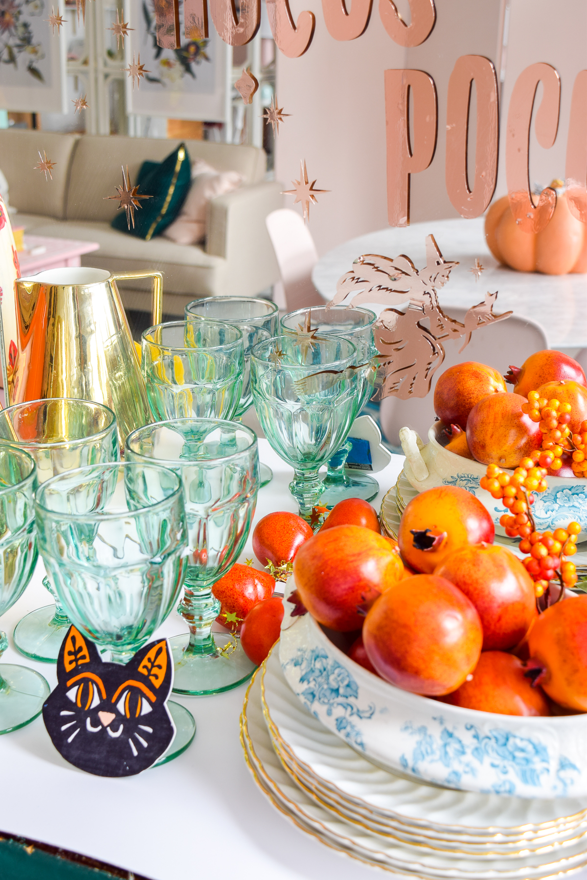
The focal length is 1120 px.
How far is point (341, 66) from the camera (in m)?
1.09
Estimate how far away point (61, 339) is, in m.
0.99
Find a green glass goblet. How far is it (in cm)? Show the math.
Pixel: (116, 557)
Endpoints: (95, 465), (166, 757)
Apparent span = sqrt((166 - 95)^2 + (757 - 465)^2) = 301 px
Actual span: about 19.6 cm
Distance from the camera = focal length * actual span / apparent span = 1120 * 19.6 / 301 = 72.9 cm
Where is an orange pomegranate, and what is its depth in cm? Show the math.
Pixel: (499, 688)
Endpoints: (440, 697), (544, 695)
Apparent span = sqrt((544 - 440)^2 + (697 - 695)^2) = 104 px
Actual span: about 6.2 cm
Distance from the camera = focal length * actual span / apparent span = 1120 * 6.2 / 104 = 66.8 cm
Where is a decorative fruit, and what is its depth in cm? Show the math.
Pixel: (423, 636)
Endpoints: (387, 590), (461, 683)
Apparent span = sqrt((461 - 387)^2 + (683 - 590)^2) = 119 px
Actual span: about 6.9 cm
Distance from the camera = focal length * actual span / apparent span = 1120 * 6.9 / 119 = 64.9 cm
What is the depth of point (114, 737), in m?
0.73
